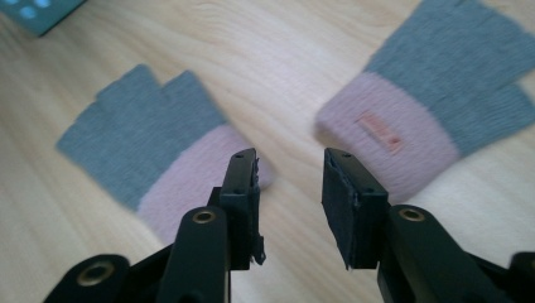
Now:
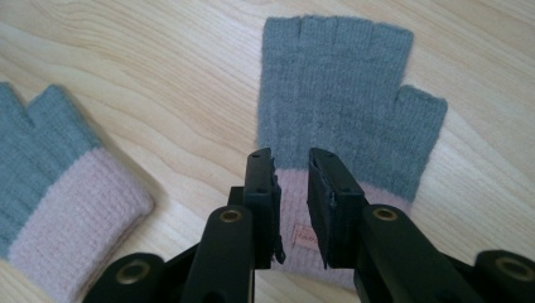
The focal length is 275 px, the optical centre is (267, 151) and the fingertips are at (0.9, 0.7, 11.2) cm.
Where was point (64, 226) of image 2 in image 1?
[195, 186]
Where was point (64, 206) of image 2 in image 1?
[196, 169]
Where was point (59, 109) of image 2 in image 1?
[193, 89]
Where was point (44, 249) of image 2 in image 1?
[173, 204]
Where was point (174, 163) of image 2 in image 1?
[289, 148]
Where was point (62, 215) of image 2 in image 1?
[193, 176]
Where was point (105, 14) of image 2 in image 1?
[237, 20]
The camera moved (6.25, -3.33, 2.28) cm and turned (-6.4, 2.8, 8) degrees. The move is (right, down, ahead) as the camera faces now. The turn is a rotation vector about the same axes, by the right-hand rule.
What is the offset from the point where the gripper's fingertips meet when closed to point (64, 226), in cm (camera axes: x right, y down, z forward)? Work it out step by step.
Match in image 1: (195, 186)
Lens distortion: small
Corrected for the turn = (195, 186) rotated by (6.4, -2.8, -8) degrees = (185, 166)
Shift in x = 185 - 64 = 121 px
Pixels from centre = 185 - 267 = -82 px
Depth = (focal length * move right - pixels from centre * move ahead) / shift = (275 * 6.25 - (-82) * 2.28) / 121 = (1718.75 - (-186.96)) / 121 = 1905.71 / 121 = 15.7 cm
Right of the camera = (x - centre x) * depth / focal length = (64 - 267) * 15.7 / 275 = -11.6 cm
Down from the camera = (y - centre y) * depth / focal length = (226 - 151) * 15.7 / 275 = 4.3 cm
Offset = (right, down, depth) - fingertips = (-11.6, 4.3, 15.7) - (0.9, 0.7, 11.2) = (-12.5, 3.6, 4.5) cm
Would the fingertips close on that exact spot? no
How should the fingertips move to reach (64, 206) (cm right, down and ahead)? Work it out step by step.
Match in image 1: (196, 169)
Lens distortion: small
Corrected for the turn = (196, 169) rotated by (6.4, -2.8, -8) degrees = (183, 149)
Shift in x = 183 - 64 = 119 px
Pixels from centre = 183 - 267 = -84 px
Depth = (focal length * move right - pixels from centre * move ahead) / shift = (275 * 6.25 - (-84) * 2.28) / 119 = (1718.75 - (-191.52)) / 119 = 1910.27 / 119 = 16.1 cm
Right of the camera = (x - centre x) * depth / focal length = (64 - 267) * 16.1 / 275 = -11.9 cm
Down from the camera = (y - centre y) * depth / focal length = (206 - 151) * 16.1 / 275 = 3.2 cm
Offset = (right, down, depth) - fingertips = (-11.9, 3.2, 16.1) - (0.9, 0.7, 11.2) = (-12.8, 2.5, 4.9) cm
Would the fingertips close on that exact spot? no
